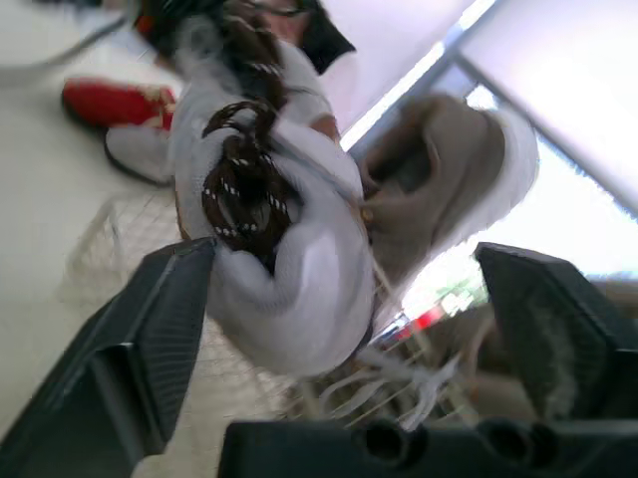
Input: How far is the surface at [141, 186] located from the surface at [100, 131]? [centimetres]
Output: ~10.0 centimetres
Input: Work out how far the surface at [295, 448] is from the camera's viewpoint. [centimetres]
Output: Around 4.9 centimetres.
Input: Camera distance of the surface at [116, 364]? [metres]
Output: Depth: 0.061 metres.
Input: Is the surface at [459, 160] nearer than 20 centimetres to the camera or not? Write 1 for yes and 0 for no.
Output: 0
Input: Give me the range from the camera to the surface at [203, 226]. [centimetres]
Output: Roughly 11.7 centimetres.
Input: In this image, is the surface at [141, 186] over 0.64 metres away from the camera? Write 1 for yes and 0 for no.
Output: 0
